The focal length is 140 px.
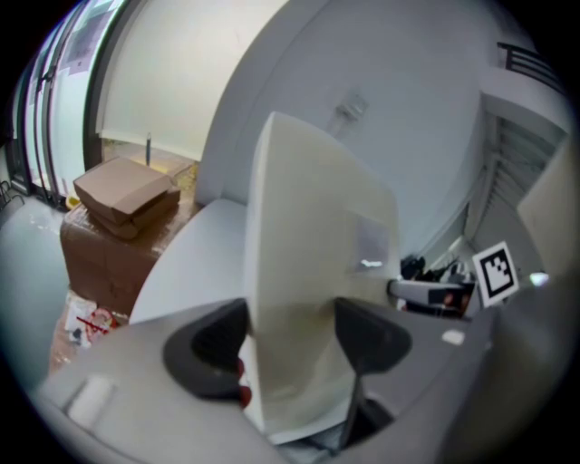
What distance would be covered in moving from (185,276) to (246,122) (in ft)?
1.414

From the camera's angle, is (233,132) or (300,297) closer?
(300,297)

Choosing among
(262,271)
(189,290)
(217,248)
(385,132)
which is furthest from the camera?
(385,132)

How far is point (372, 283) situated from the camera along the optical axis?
11.6 centimetres

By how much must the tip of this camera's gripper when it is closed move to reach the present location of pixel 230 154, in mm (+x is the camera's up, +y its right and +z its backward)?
(295, -194, -260)

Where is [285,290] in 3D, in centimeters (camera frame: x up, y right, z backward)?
(-3.3, -0.3, -7.3)

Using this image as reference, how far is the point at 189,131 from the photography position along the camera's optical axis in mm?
496

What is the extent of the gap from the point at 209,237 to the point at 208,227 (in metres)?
0.037

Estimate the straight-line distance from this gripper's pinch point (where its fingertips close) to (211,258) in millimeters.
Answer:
237

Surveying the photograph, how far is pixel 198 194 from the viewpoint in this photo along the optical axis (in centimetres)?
41.9

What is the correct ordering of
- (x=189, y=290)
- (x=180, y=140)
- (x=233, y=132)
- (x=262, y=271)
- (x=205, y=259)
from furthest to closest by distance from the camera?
(x=180, y=140), (x=233, y=132), (x=205, y=259), (x=189, y=290), (x=262, y=271)

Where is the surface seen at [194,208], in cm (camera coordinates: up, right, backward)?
(8.0, -32.7, -40.4)

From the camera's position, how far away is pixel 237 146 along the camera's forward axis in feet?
1.219

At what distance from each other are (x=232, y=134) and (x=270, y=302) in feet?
1.470

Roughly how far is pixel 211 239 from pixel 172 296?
0.158 meters

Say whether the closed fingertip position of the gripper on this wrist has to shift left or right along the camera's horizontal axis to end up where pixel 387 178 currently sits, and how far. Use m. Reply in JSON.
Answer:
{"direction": "right", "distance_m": 0.463}

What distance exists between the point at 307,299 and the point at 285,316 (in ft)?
0.057

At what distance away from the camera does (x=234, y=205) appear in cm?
46.1

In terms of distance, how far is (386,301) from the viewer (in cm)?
13.8

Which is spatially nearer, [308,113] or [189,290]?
[189,290]

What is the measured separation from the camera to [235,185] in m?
0.452

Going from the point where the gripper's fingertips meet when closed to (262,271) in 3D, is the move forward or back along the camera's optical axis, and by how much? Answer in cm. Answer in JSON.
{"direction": "back", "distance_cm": 4.1}

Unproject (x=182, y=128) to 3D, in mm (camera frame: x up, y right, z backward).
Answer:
(521, -539, -474)

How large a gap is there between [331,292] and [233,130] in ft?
1.499

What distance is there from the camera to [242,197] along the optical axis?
488mm

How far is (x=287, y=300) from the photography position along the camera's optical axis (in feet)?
0.240
